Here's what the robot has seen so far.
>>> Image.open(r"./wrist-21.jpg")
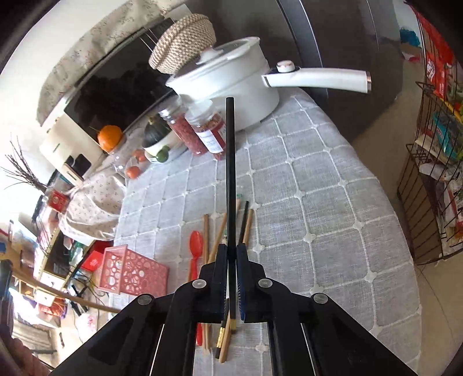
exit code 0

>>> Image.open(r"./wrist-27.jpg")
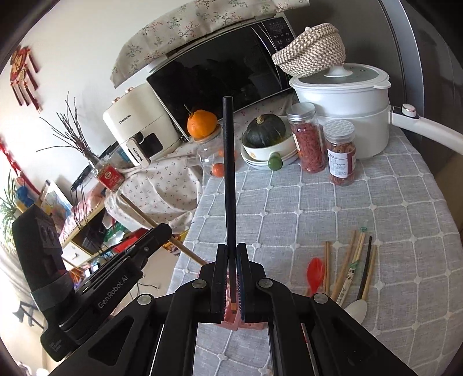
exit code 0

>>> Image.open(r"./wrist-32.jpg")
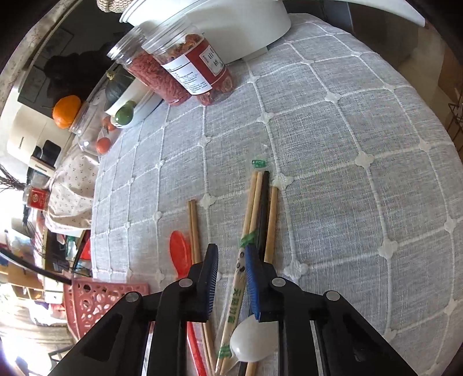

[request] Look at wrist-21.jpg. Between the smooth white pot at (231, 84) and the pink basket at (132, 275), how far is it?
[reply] 36.5 cm.
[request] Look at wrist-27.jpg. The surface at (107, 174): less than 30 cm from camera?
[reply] No.
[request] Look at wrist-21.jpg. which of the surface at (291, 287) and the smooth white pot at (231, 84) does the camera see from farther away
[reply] The smooth white pot at (231, 84).
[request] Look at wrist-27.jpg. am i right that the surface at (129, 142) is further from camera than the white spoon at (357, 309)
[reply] Yes.
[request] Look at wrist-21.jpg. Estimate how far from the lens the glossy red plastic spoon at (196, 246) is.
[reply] 28.8 cm.
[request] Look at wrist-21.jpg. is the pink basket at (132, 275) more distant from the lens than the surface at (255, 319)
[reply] Yes.
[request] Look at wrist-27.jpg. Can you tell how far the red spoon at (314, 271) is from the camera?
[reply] 23.6 cm.
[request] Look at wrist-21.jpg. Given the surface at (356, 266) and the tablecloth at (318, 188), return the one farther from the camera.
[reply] The tablecloth at (318, 188).
